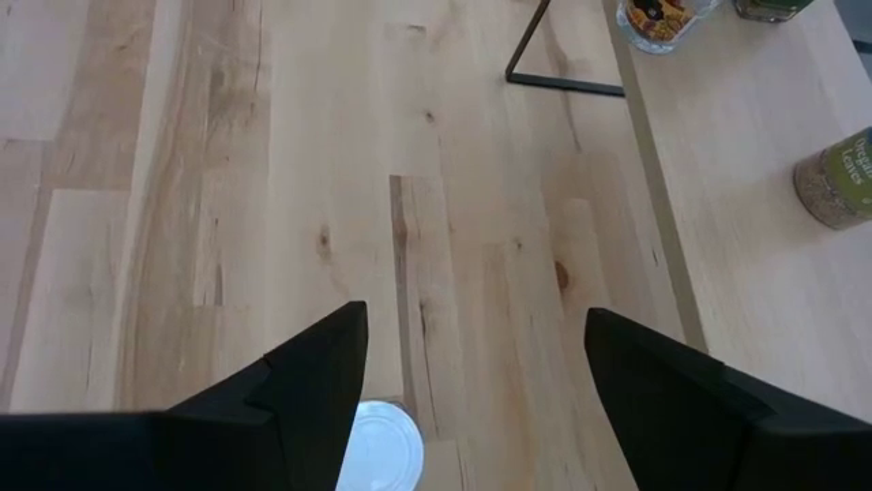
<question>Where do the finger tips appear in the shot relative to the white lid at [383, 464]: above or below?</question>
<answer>In the shot, the finger tips are above the white lid at [383, 464].</answer>
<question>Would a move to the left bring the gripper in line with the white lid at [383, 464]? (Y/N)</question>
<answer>Y</answer>
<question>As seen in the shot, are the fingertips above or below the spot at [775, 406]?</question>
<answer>In the shot, the fingertips are above the spot at [775, 406].</answer>
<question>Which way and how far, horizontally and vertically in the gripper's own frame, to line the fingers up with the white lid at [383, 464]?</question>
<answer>To center the white lid at [383, 464] on the tool axis, the gripper moves 3.3 cm left and 9.3 cm down.</answer>
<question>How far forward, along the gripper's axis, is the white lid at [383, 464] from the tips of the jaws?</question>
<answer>The forward offset of the white lid at [383, 464] from the gripper's fingertips along the gripper's axis is 4.5 cm.</answer>
